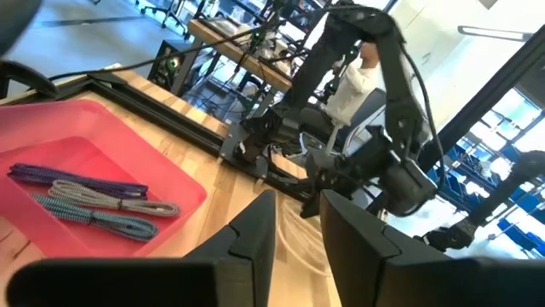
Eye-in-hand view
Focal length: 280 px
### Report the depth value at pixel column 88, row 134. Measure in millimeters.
462 millimeters

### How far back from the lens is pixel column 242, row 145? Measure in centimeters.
65.4 centimeters

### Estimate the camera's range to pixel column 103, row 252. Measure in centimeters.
33.6 centimeters

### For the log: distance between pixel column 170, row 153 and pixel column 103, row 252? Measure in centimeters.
25.7 centimeters

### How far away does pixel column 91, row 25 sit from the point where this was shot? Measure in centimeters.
295.4 centimeters

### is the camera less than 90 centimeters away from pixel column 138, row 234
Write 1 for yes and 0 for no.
1

